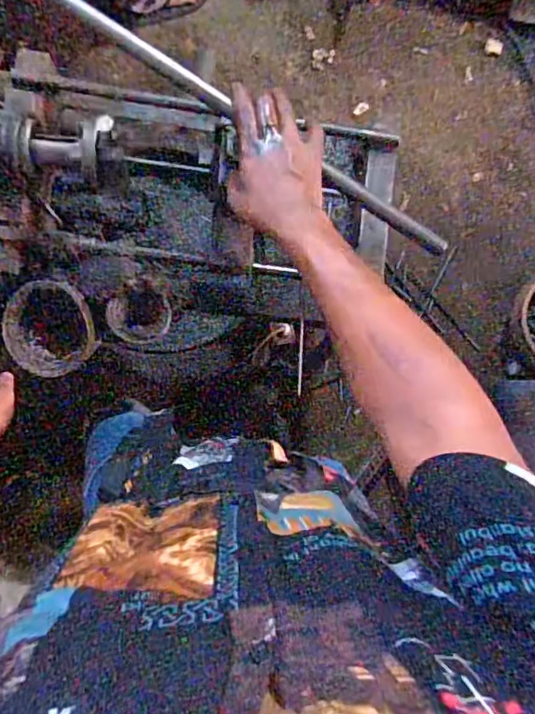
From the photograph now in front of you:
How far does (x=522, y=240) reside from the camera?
147.3cm

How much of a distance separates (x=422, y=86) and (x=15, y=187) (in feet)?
4.07

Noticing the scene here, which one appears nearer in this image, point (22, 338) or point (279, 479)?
point (279, 479)

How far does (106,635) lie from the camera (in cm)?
24.4

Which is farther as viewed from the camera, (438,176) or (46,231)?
(438,176)

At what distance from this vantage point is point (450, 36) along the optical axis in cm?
149.5

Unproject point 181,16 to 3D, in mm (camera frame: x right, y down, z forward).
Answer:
(-224, -884, 1400)

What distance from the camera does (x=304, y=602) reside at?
10.55 inches

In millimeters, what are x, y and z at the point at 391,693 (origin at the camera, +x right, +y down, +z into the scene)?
(48, 131, 210)

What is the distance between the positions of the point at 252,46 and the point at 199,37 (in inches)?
5.61

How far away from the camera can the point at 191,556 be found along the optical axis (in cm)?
32.5

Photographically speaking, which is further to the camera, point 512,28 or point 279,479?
point 512,28

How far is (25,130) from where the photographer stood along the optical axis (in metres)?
0.64

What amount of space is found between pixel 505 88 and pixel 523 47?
0.11 meters

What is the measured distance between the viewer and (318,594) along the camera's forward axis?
0.901ft

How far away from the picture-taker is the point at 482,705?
20.7 cm

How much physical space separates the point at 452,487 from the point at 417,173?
55.53 inches

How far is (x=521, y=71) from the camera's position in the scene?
153.2cm

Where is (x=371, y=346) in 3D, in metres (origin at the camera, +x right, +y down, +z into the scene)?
(0.078, -0.008, 0.406)

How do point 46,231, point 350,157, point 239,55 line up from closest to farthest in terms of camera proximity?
1. point 46,231
2. point 350,157
3. point 239,55

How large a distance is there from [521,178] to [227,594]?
4.963 ft

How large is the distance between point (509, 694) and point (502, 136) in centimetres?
166.9

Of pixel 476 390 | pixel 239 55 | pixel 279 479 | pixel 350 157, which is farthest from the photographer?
pixel 239 55
